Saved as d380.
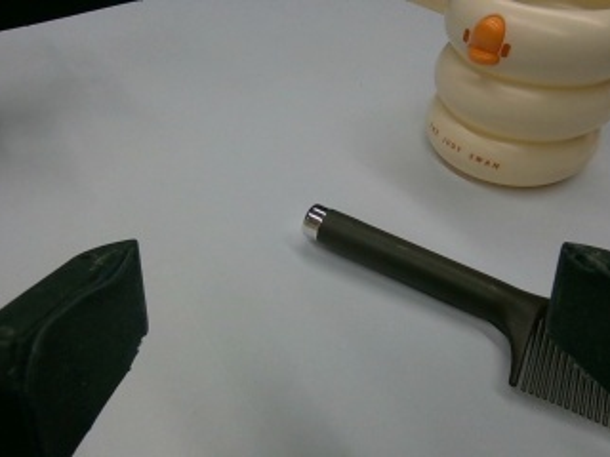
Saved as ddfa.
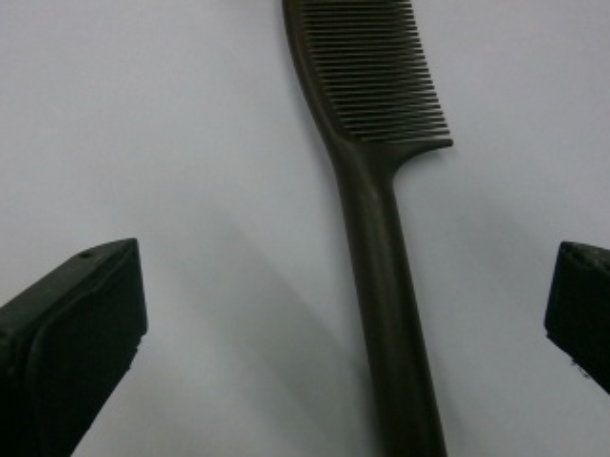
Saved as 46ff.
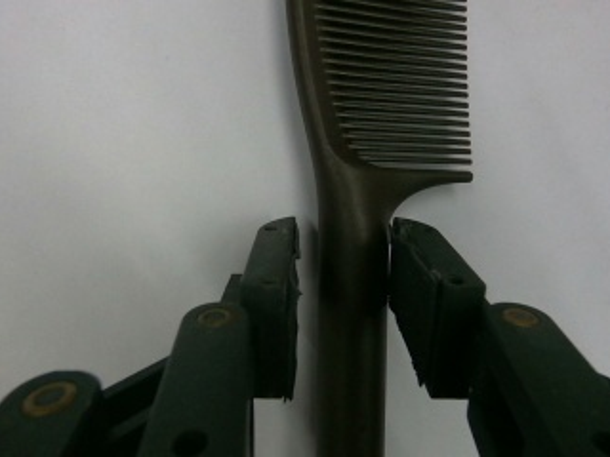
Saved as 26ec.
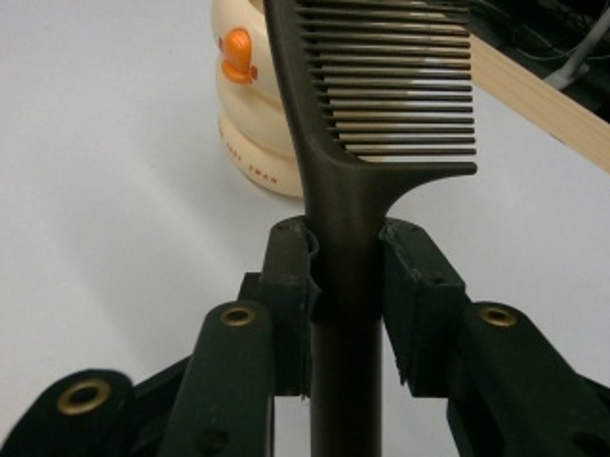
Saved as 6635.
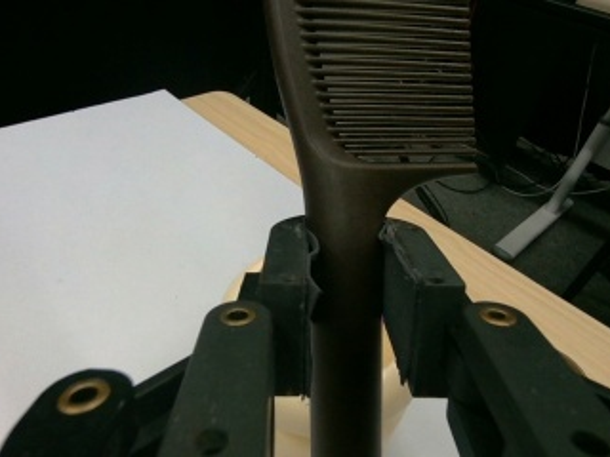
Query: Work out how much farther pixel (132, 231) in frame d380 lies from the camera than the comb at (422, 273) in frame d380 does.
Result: Estimated 4.7 centimetres.
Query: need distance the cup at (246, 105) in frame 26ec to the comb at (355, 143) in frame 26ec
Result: About 11.2 centimetres, straight-line.
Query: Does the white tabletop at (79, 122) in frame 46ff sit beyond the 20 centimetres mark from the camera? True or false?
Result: False
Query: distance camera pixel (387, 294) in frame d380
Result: About 20.1 centimetres.
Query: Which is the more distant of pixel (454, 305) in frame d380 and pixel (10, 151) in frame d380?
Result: Pixel (10, 151) in frame d380 is more distant.
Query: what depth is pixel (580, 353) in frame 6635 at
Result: Its depth is about 33.6 centimetres.
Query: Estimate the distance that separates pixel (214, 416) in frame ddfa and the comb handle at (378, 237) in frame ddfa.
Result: Somewhere around 8.0 centimetres.
